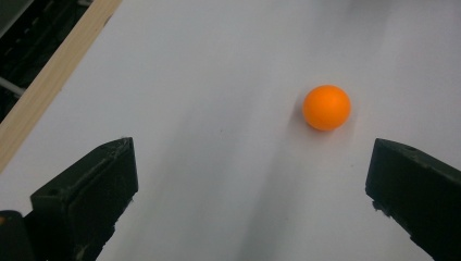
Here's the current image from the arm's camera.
How wide is the orange ball from the gripper's point of view?
=> 1.5 inches.
Estimate how far from the lens the orange ball is.
=> 7.7 inches.
